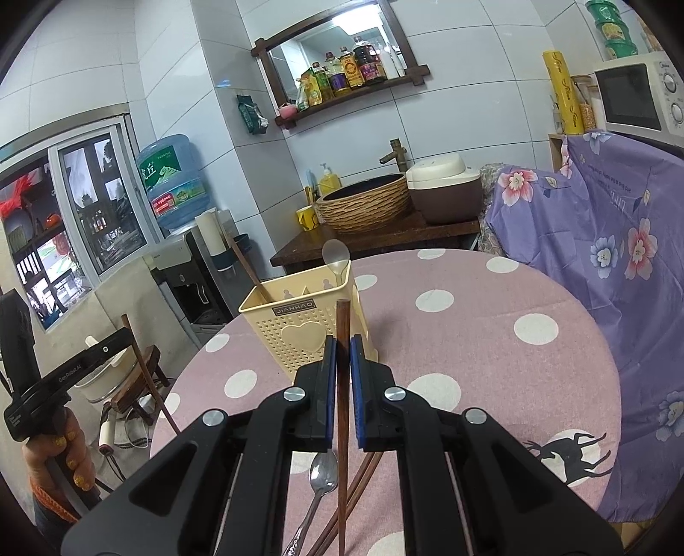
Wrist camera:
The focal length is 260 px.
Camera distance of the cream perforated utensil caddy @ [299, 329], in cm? 30.6 centimeters
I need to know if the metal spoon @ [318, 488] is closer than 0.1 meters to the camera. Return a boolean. False
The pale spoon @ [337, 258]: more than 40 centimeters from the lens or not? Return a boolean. False
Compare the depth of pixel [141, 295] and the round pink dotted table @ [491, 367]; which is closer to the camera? The round pink dotted table @ [491, 367]
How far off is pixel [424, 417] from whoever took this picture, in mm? 64 millimeters
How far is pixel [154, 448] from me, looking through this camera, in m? 0.294 meters
